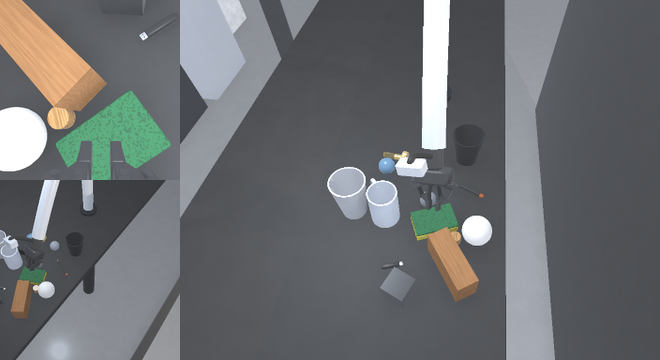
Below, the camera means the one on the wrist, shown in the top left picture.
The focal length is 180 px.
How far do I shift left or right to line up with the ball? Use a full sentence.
I need to move sideways to line up with the ball, and the move is 0.081 m to the left.

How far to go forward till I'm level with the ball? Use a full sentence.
Only counting the approach direction, the ball is forward of the fingertip plane by 0.023 m.

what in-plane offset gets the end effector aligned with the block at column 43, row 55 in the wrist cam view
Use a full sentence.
The lateral and vertical move bringing the gripper in line with the block at column 43, row 55 is 0.053 m to the left and 0.059 m up.

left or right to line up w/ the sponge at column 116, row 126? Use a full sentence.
Measured against the claw, the sponge at column 116, row 126 lies right.

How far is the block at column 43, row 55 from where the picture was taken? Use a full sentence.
The distance between the lens and the block at column 43, row 55 is 0.166 m.

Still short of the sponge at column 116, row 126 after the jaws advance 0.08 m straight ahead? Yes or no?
no

